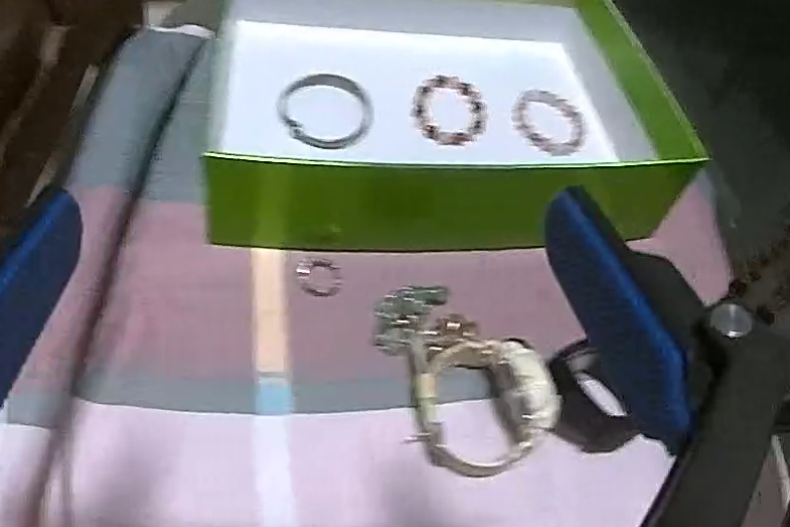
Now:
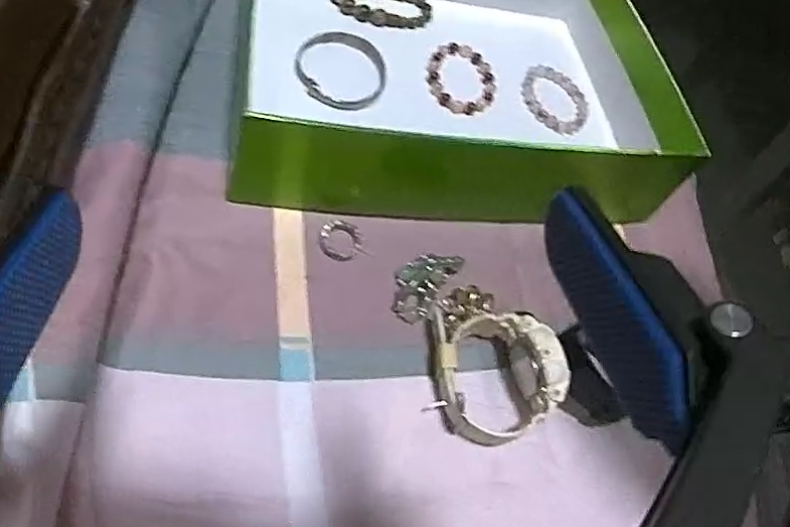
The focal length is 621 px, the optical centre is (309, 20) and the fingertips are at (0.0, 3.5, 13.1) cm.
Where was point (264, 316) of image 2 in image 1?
[241, 352]
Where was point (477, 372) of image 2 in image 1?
[461, 402]
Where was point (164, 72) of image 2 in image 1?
[144, 122]
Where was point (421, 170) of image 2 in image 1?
[405, 202]
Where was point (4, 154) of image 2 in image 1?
out of view
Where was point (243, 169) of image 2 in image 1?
[222, 211]
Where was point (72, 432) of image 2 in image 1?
[50, 460]
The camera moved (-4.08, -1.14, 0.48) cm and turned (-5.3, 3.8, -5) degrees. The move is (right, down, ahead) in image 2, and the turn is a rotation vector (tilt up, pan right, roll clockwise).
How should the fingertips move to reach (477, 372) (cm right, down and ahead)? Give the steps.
Same point in image 1: (461, 402)
Lens distortion: significant, but it mostly cancels in the depth
Corrected for the turn = (461, 402) rotated by (5.3, -3.8, 5) degrees = (382, 332)
Parallax in x = 382 - 477 = -95 px
Pixels from centre = 382 - 309 = 73 px
Depth = (focal length × move right - pixels from centre × move ahead) / parallax = (621 × (-4.08) - 73 × 0.48) / (-95) = (-2533.68 - 35.04) / (-95) = -2568.72 / (-95) = 27.0 cm
Right of the camera ≈ 8.5 cm
Down from the camera ≈ 17.9 cm
From the fingertips = (right, down, depth) - fingertips = (8.5, 17.9, 27.0) - (0.0, 3.5, 13.1) = (8.5, 14.4, 13.9) cm
Would the fingertips close on that exact spot? no
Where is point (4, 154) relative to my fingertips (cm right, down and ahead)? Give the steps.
Same point in image 1: out of view, so can't triangulate
Depth ≈ 18.7 cm
Right of the camera ≈ -10.3 cm
Down from the camera ≈ 4.5 cm
From the fingertips = (right, down, depth) - fingertips = (-10.3, 4.5, 18.7) - (0.0, 3.5, 13.1) = (-10.3, 1.0, 5.6) cm
Would the fingertips close on that exact spot? no
